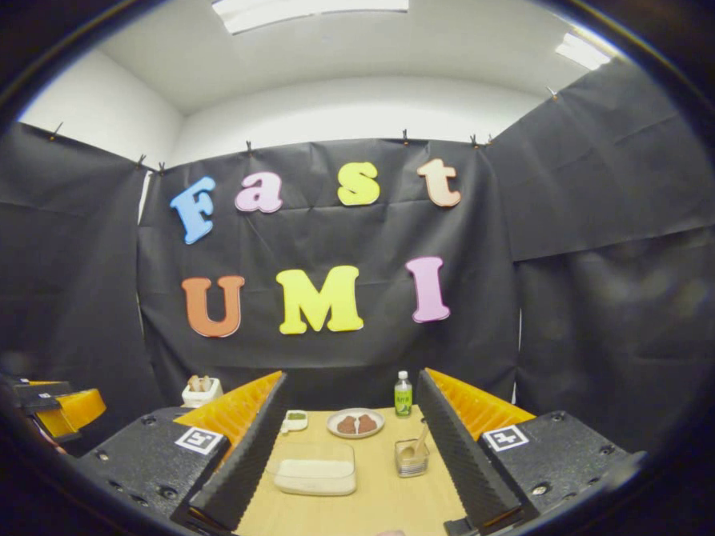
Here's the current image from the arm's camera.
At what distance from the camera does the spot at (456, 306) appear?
1.13 m
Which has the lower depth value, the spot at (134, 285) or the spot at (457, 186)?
The spot at (134, 285)
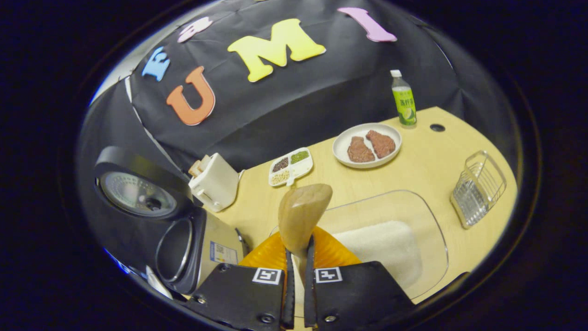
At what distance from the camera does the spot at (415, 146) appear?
0.31 m
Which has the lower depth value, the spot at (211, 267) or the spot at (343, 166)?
The spot at (211, 267)
